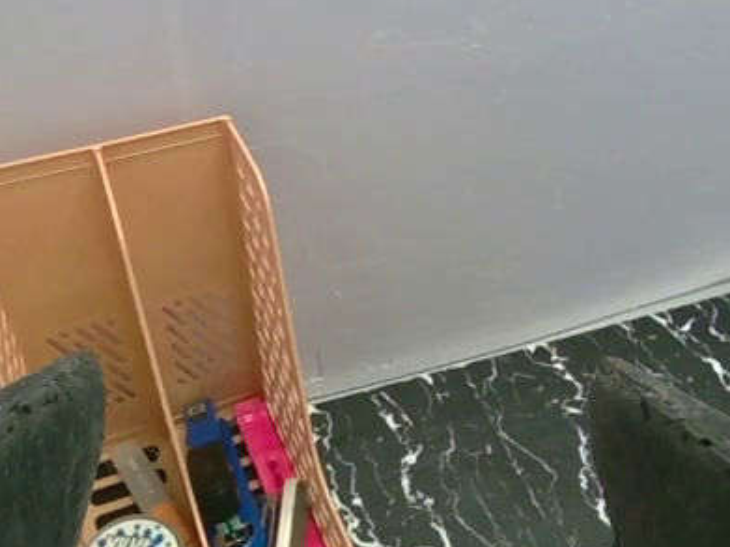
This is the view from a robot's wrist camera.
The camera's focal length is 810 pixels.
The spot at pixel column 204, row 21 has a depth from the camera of 19.0 in.
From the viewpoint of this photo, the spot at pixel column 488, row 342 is 28.5 in away.
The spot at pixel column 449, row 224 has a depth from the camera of 25.3 in.
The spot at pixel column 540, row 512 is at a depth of 23.5 in.
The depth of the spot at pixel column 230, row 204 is 20.9 in.
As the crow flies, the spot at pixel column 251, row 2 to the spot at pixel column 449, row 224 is 9.5 in.
